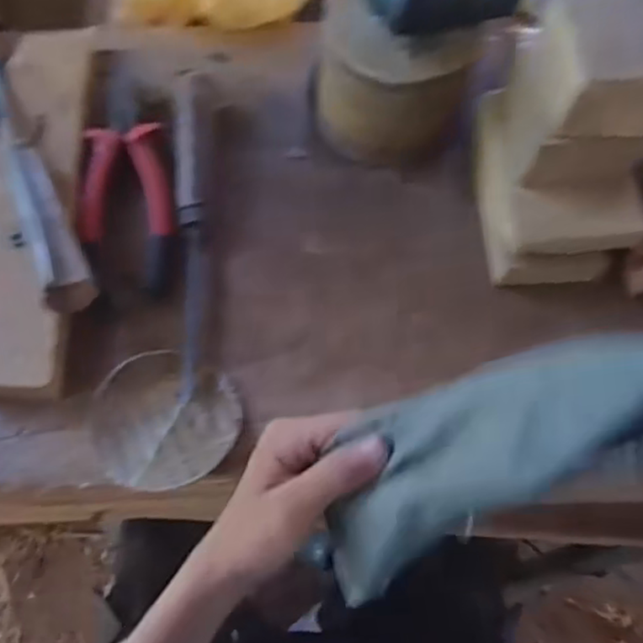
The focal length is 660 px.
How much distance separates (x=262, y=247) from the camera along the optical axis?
0.469 m

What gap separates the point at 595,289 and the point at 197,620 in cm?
33.3

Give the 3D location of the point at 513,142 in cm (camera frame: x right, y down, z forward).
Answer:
(11.4, -10.4, 45.6)

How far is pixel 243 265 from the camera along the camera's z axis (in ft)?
1.513

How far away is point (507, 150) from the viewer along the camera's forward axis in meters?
0.462

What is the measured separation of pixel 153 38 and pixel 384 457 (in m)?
0.409

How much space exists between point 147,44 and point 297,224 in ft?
0.641

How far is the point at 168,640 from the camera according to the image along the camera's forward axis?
0.298 meters

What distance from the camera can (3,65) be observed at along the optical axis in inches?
19.48

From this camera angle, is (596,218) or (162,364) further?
(596,218)

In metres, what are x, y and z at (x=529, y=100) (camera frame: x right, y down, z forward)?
(0.119, -0.125, 0.445)

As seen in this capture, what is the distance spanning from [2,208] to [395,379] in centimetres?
28.1

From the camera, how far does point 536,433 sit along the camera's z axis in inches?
9.09

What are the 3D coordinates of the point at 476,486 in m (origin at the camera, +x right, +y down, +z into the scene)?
(0.056, 0.063, 0.248)

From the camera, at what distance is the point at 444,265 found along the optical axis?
469 millimetres

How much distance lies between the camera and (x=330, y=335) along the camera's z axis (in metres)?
0.442

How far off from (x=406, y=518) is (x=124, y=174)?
1.050 feet

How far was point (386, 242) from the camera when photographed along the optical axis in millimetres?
473

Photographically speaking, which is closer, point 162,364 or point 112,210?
point 162,364

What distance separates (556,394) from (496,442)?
0.026 metres
